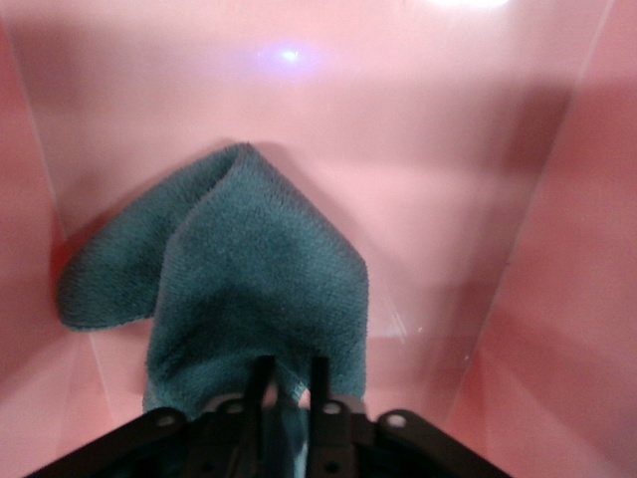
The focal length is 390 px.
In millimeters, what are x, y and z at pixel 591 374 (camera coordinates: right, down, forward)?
(101, 50, 143)

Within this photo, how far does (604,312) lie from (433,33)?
119mm

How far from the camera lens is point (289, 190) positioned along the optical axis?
148 mm

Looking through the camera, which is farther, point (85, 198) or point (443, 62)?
point (85, 198)

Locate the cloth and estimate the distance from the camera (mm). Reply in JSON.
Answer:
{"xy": [250, 269], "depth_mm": 149}

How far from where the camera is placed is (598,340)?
0.460ft

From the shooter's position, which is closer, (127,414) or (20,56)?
(20,56)

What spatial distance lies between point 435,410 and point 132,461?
7.95 inches

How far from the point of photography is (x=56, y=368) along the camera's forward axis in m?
0.182

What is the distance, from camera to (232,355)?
0.151 metres

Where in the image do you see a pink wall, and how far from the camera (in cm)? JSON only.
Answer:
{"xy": [556, 250], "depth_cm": 16.3}

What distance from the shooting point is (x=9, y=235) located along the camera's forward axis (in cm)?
14.9

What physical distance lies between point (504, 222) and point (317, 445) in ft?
0.449

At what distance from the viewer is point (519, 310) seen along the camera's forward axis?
18.6 centimetres

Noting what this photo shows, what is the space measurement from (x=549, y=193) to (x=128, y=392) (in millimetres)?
248

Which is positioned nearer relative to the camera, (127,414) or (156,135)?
(156,135)

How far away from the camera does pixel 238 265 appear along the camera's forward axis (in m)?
0.148

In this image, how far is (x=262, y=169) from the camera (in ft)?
0.475

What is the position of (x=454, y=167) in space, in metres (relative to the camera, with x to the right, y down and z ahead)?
(0.058, -0.032, 0.167)
